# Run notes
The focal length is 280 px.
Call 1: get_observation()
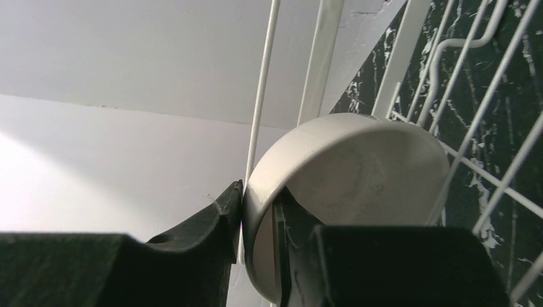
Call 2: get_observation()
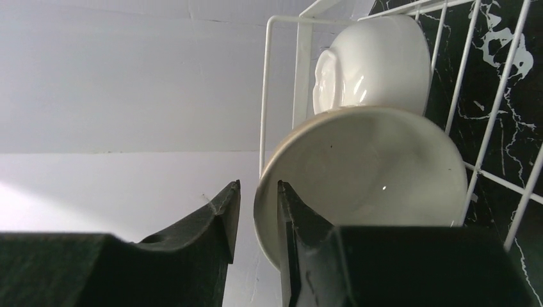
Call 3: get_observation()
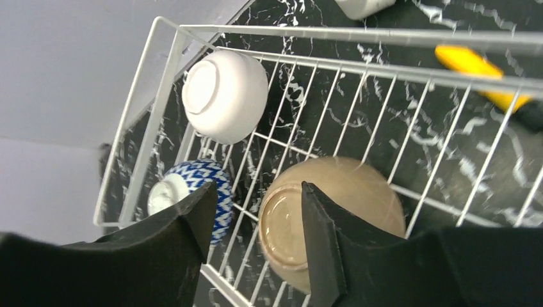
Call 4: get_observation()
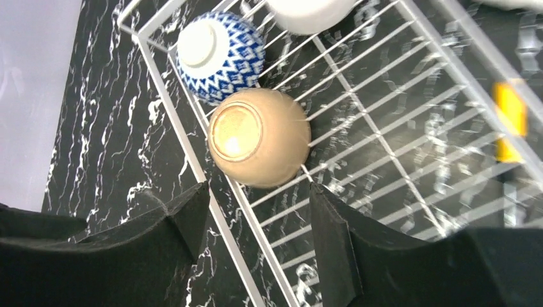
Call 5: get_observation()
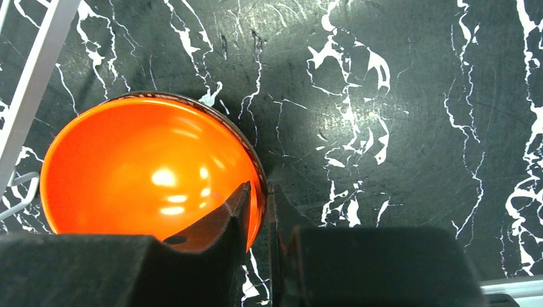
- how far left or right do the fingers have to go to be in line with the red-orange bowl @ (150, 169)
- Left by 6.6 centimeters.
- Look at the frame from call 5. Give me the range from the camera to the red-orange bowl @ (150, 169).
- About 16.8 centimeters.
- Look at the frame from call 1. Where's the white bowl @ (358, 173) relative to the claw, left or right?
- Right.
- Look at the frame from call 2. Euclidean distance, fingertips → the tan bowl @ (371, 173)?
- About 6.6 centimeters.
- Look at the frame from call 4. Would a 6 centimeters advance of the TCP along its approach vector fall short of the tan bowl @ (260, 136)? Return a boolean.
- True
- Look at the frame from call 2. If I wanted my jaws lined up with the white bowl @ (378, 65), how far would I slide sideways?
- Right by 7.6 centimeters.
